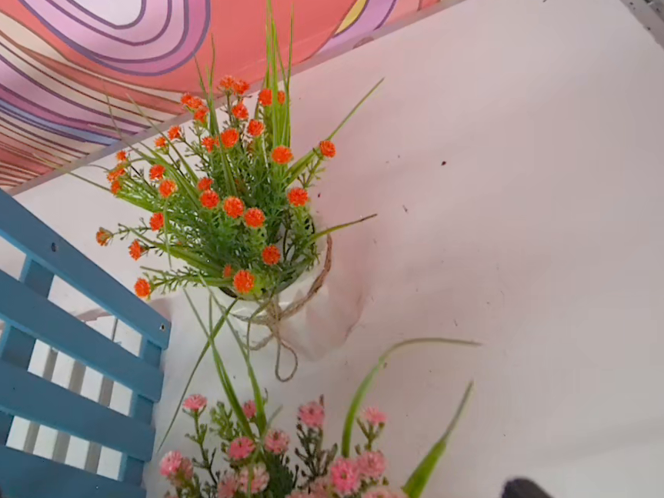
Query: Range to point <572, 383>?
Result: Around 0.324 m.
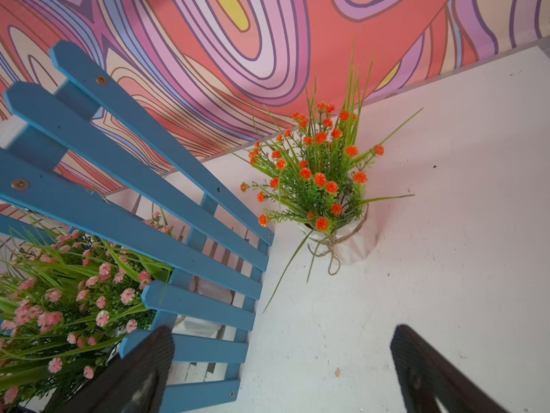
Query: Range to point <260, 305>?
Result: Around 0.333 m.
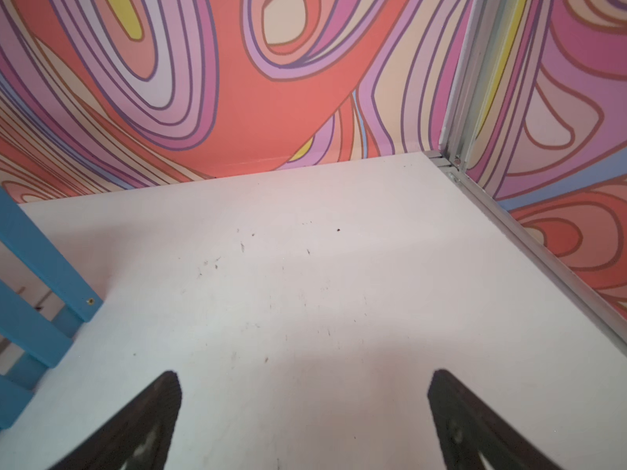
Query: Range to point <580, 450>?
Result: Around 0.152 m.
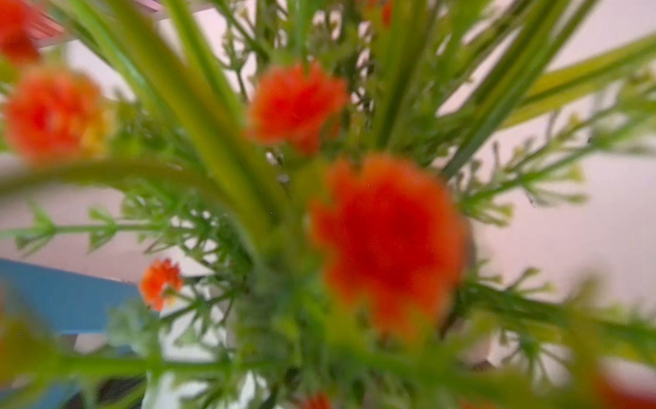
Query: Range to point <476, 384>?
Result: Around 0.052 m.
